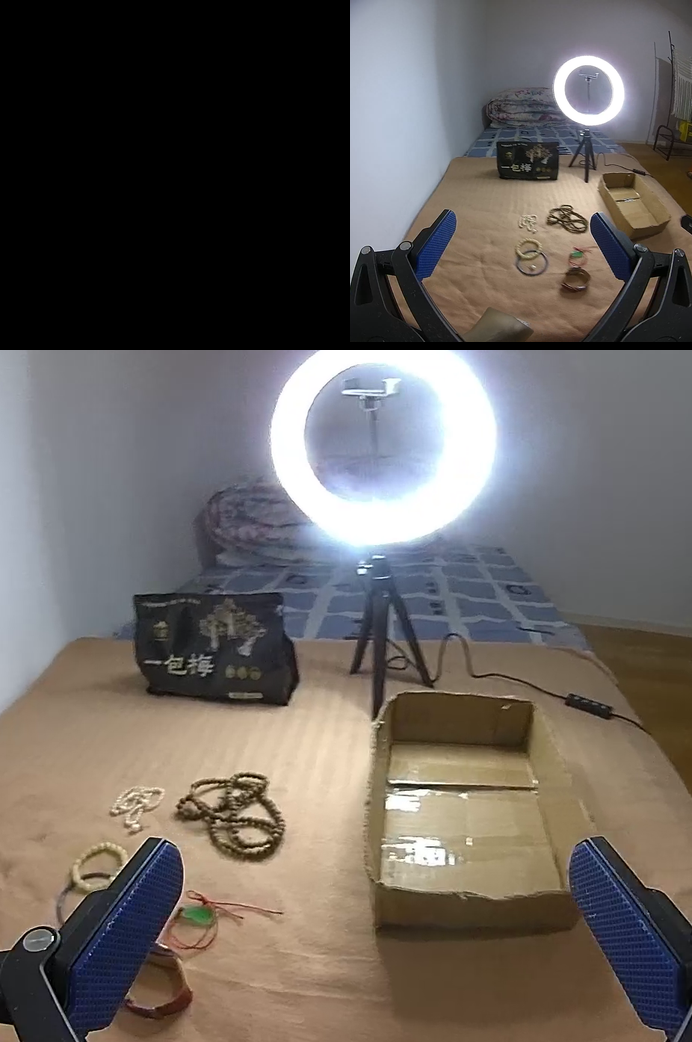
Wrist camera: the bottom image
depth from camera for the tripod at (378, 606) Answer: 57.1 centimeters
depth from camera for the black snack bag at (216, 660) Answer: 60.5 centimeters
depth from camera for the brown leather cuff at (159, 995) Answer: 26.0 centimeters
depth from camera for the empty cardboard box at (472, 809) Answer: 41.9 centimeters
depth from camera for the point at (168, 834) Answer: 40.5 centimeters
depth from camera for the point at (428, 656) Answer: 73.6 centimeters
